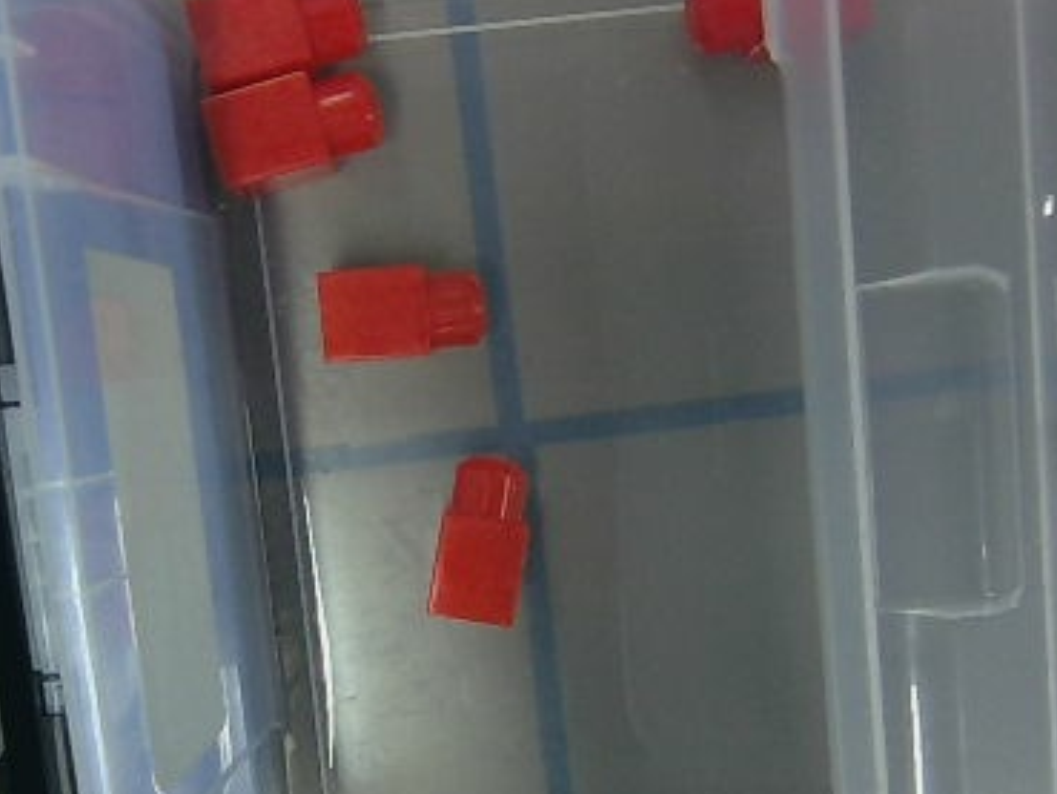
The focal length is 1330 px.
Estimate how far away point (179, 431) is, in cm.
40.8
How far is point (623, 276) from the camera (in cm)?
48.6
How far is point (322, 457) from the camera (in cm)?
49.6
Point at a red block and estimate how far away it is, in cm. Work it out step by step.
Pixel: (482, 546)
Edges: (471, 619), (497, 461)
Size in pixels = sqrt((497 - 471)^2 + (619 - 461)^2) = 160 px
True size: about 5.7 cm
Distance = focal length * true size / size in pixels = 1330 * 5.7 / 160 = 47.4 cm
